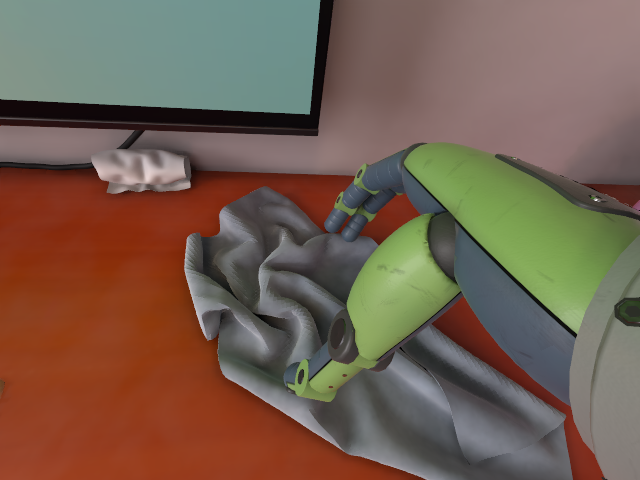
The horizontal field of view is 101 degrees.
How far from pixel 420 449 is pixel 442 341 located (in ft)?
0.224

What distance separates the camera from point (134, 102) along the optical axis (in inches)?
6.71

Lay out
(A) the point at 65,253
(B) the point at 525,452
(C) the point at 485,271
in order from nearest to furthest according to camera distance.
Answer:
(C) the point at 485,271 < (B) the point at 525,452 < (A) the point at 65,253

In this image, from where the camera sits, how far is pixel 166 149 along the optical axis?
280mm

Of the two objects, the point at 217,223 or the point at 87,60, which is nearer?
the point at 87,60

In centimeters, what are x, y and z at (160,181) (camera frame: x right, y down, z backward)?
(-16.0, -5.9, -26.8)

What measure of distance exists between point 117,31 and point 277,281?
0.172 m

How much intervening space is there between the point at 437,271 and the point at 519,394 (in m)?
0.182

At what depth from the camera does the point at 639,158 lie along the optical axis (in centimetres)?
35.6

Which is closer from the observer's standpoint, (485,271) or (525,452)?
(485,271)

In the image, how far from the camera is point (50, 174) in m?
0.270

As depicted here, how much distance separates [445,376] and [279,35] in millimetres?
249

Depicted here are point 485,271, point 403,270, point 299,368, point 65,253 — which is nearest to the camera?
point 485,271

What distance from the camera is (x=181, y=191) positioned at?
278 mm

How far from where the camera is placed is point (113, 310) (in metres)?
0.198

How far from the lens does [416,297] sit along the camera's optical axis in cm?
8.0

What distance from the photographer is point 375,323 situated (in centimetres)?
9.0

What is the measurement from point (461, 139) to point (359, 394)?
0.287m

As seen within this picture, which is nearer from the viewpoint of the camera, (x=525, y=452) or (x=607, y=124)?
(x=525, y=452)

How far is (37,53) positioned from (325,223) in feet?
0.639

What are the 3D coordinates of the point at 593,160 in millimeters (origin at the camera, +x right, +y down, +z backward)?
(361, -105, -351)

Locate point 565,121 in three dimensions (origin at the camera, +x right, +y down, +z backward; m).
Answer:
(0.276, -0.133, -0.299)

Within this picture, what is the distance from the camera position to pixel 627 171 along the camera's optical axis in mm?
374
